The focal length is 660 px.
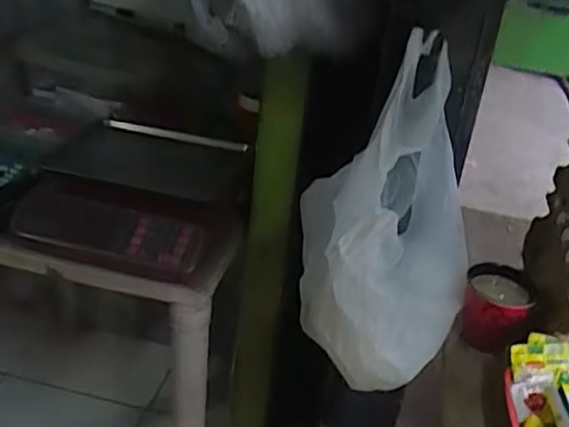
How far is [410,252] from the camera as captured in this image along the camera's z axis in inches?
32.52

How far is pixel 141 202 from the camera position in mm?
1045

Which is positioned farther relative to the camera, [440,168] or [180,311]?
[180,311]

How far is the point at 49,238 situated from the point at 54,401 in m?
0.770

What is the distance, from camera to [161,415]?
1644 millimetres

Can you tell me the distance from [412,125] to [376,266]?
0.183 m

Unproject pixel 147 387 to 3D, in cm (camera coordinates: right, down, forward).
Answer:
(-34.2, 43.5, 166.6)

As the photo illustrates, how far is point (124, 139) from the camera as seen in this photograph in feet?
4.409

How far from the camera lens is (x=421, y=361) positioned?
77.7cm

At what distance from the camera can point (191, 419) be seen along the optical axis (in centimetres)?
114.4

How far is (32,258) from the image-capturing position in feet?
3.452

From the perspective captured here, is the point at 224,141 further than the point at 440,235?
Yes

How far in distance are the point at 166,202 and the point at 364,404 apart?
50.0 centimetres

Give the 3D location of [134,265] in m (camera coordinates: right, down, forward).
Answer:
(-0.225, 0.077, 0.995)

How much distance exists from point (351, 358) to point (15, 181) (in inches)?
27.51

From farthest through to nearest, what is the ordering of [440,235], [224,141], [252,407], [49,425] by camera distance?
[49,425] > [252,407] > [224,141] > [440,235]

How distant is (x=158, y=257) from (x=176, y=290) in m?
0.060

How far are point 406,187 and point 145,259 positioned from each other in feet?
1.349

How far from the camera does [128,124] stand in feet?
4.141

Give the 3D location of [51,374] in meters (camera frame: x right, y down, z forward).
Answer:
(-0.601, 0.416, 1.728)

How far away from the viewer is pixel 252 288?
4.183ft

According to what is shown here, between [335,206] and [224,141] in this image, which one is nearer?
[335,206]

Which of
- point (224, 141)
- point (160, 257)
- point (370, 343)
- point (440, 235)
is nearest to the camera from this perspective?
point (370, 343)
